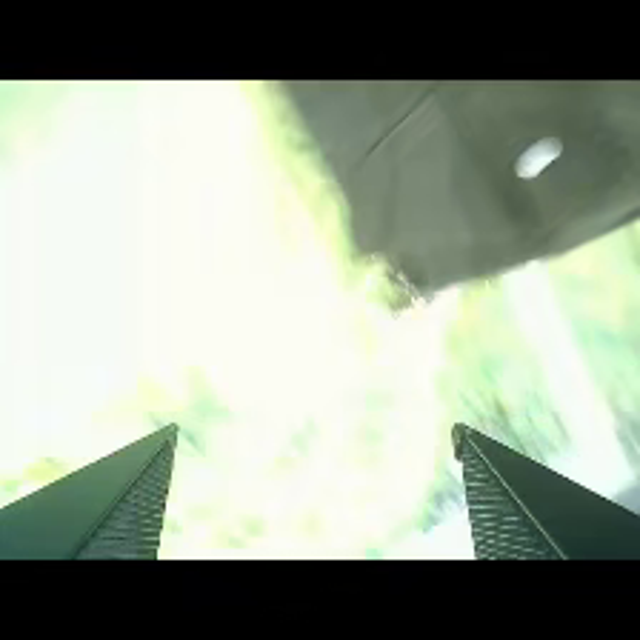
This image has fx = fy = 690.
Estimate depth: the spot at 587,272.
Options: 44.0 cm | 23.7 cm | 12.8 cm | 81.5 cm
44.0 cm
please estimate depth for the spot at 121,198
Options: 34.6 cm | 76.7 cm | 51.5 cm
34.6 cm
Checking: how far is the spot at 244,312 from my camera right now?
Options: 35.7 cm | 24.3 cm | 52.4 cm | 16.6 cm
35.7 cm
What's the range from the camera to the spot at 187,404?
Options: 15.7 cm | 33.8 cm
33.8 cm
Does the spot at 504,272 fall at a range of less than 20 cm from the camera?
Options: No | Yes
No
